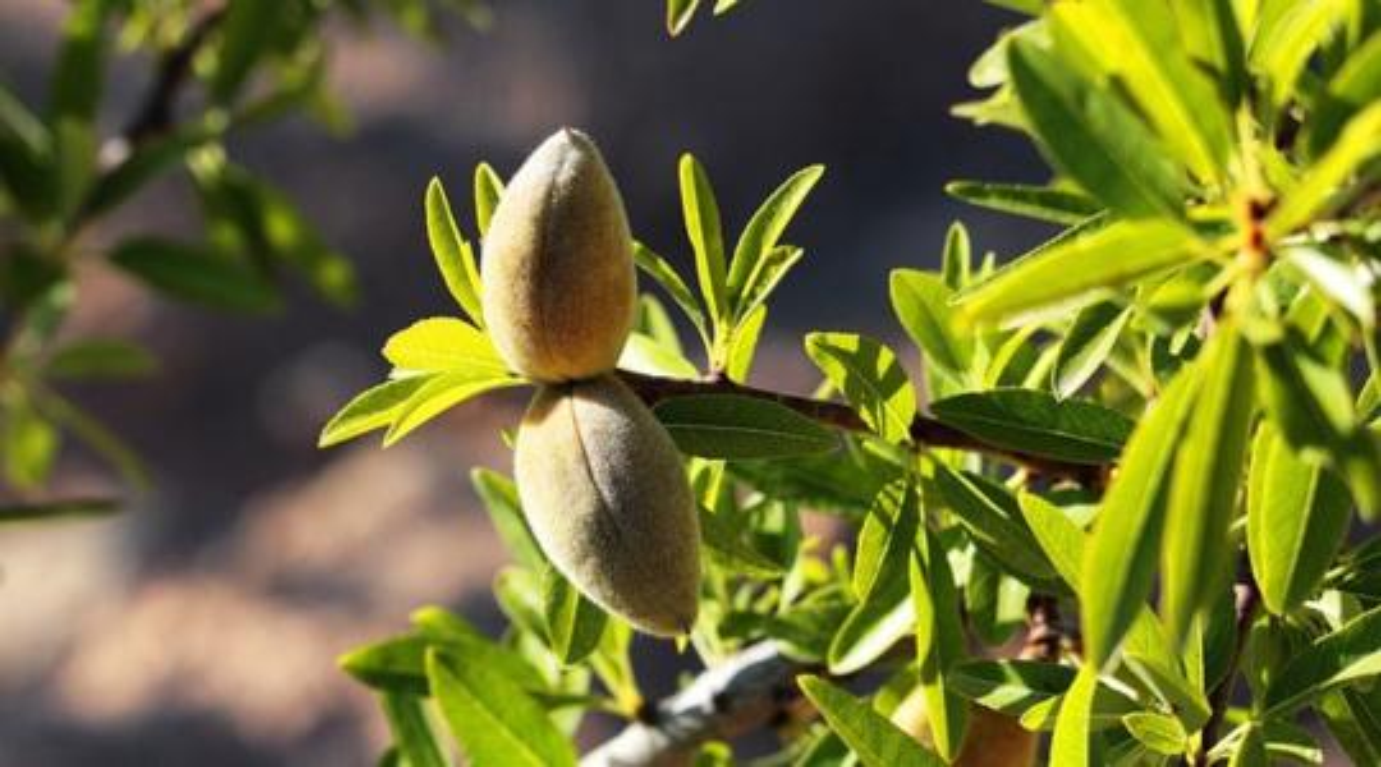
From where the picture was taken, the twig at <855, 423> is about 44.9 cm away.
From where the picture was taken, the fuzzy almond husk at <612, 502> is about 40.5 cm away.
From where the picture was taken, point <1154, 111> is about 36.0 cm away.
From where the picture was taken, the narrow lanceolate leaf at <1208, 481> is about 34.4 cm away.
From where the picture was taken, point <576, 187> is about 41.0 cm away.
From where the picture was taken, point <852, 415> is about 44.9 cm away.
